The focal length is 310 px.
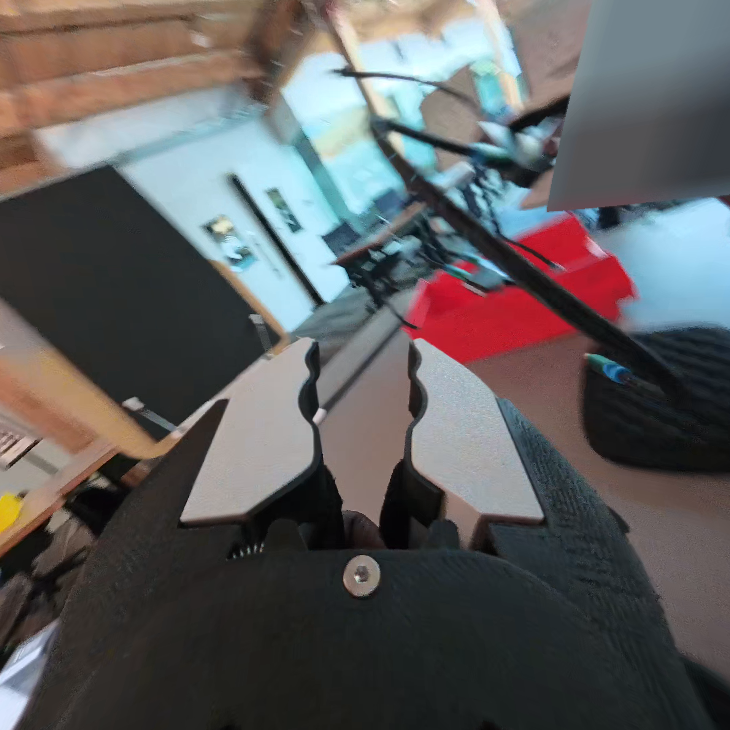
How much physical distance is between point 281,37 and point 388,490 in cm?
604.9

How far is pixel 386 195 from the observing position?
405.8 centimetres

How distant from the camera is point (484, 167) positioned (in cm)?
22.6

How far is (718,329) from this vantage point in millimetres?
302

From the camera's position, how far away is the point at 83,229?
1.694 ft

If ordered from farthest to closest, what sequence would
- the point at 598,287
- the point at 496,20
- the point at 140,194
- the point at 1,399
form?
the point at 496,20 → the point at 1,399 → the point at 140,194 → the point at 598,287

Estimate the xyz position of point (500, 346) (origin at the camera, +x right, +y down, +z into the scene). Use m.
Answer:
(0.210, -0.029, 0.477)

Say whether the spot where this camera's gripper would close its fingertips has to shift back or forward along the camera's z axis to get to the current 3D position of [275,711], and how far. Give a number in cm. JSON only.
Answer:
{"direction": "back", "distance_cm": 10.6}

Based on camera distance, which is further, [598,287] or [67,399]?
[67,399]

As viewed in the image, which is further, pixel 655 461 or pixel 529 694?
pixel 655 461

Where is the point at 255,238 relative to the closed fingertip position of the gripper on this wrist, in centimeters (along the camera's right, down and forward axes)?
(-175.9, -202.4, 477.0)

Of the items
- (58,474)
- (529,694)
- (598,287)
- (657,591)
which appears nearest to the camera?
(529,694)

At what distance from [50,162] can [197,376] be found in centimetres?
521.6

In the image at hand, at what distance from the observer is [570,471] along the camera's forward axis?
0.232 feet

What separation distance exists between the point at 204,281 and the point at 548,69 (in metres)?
1.399

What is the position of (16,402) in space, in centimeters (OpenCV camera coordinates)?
(-219.0, 23.3, 192.3)

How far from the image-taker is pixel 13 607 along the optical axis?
2.118 m

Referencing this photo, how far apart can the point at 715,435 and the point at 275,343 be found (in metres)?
0.603

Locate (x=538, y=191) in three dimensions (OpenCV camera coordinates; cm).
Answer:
(13.1, -13.2, 23.2)

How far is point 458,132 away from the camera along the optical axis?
1332mm

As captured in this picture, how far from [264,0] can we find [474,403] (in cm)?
583.8

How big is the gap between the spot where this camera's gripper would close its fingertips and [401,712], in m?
0.119

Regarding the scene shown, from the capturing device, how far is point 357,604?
0.046 meters

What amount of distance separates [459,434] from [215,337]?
22.77 inches

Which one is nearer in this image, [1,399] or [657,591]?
[657,591]

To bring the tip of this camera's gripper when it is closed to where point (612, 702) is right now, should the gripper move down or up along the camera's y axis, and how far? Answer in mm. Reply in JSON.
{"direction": "down", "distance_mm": 51}

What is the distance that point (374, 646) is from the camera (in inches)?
1.66
